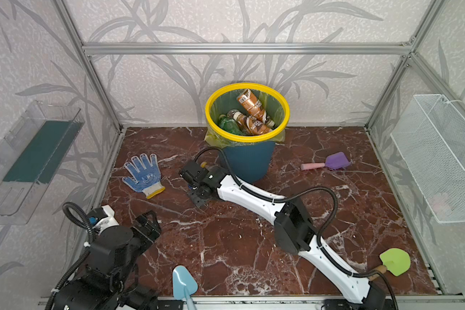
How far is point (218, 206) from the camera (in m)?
0.976
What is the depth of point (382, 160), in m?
1.175
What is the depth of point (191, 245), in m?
0.882
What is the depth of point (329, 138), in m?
1.205
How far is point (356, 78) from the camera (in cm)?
110.7
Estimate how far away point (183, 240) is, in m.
0.894
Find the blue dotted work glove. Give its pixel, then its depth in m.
(147, 179), 1.045 m
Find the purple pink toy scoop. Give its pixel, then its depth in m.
(336, 161), 1.102 m
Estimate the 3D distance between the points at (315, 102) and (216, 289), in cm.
86.4
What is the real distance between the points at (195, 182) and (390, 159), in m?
0.891
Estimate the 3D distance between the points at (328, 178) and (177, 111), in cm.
72.3
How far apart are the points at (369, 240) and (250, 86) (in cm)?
67.1
